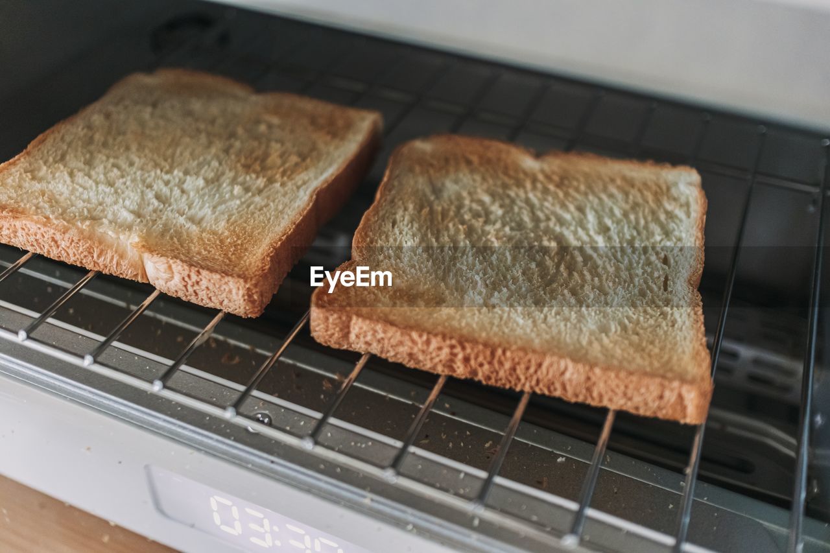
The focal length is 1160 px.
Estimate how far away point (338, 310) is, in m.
0.35
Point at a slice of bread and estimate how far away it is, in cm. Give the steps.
Position in the image: (533, 275)
Endpoints: (353, 245), (699, 305)
Apparent size = √((699 − 353)² + (305 − 245)²) = 351 px
Actual size ≈ 11.3 cm
Depth = focal length × actual size / apparent size = 1160 × 11.3 / 351 = 37.3 cm
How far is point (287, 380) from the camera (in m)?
0.37
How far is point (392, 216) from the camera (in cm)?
40.3
